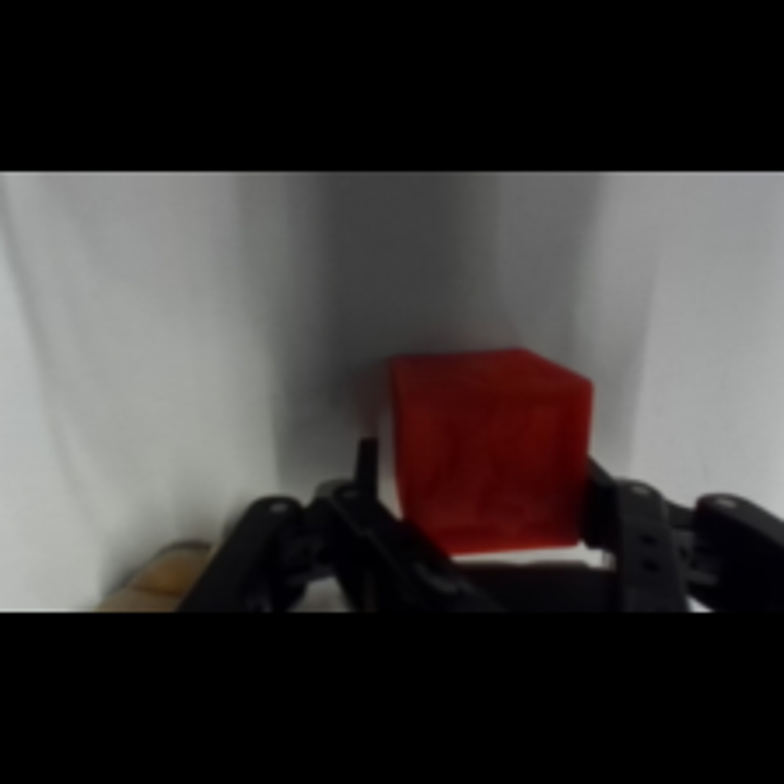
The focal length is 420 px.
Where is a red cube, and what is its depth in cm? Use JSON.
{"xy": [491, 446], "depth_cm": 11.6}
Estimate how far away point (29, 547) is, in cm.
17.3
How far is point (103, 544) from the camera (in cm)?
17.5
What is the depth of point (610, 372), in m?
0.171
